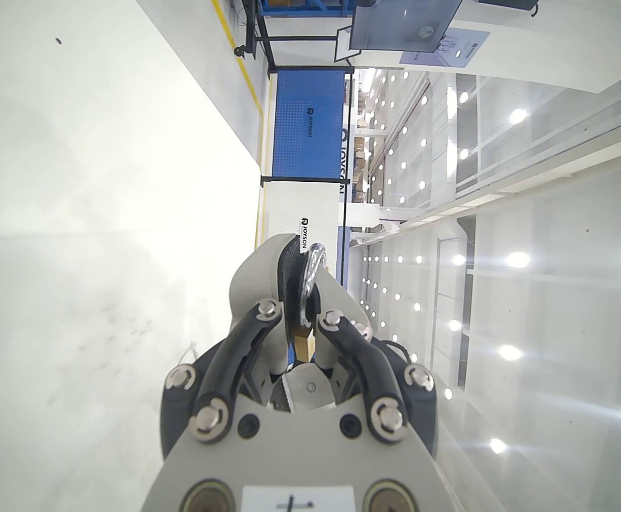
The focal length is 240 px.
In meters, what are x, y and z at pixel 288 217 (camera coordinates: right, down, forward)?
(-0.295, -0.501, 3.179)

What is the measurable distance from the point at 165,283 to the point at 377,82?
34.157 feet

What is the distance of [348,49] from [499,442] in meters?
9.06

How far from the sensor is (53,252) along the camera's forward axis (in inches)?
6.30

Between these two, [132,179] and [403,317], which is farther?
[403,317]

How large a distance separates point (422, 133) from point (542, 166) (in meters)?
3.97

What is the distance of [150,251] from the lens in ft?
0.88

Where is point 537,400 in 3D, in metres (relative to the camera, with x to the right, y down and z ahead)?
(5.353, 3.384, 5.267)

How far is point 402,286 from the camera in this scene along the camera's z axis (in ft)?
29.44

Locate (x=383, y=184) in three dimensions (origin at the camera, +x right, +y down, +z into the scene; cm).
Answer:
(279.0, -273.1, 927.8)

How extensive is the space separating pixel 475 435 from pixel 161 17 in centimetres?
1002.5

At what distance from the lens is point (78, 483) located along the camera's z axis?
0.18m

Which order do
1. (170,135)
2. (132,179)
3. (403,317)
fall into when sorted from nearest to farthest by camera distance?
(132,179), (170,135), (403,317)

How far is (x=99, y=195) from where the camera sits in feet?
0.64

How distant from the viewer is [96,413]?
20.3 centimetres

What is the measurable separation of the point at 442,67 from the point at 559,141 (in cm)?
421.1

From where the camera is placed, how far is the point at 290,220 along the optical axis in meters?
3.18

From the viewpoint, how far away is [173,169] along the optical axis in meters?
0.29

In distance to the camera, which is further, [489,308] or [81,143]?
[489,308]

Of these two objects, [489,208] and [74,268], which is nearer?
[74,268]

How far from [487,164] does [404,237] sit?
330.4cm

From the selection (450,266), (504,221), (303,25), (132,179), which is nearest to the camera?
(132,179)

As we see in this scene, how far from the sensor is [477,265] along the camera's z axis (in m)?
7.53
